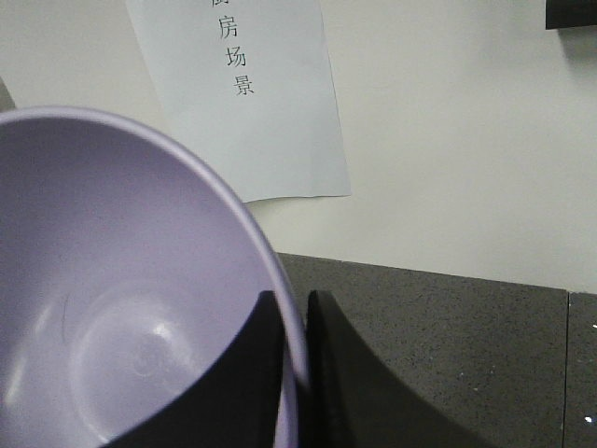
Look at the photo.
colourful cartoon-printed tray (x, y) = Not found.
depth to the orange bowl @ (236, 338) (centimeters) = Not visible.
farther object (the bowl @ (112, 308) | point (520, 121)) = point (520, 121)
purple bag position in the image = Not in this picture.
farther from viewpoint point (229, 263) vs point (566, 125) = point (566, 125)
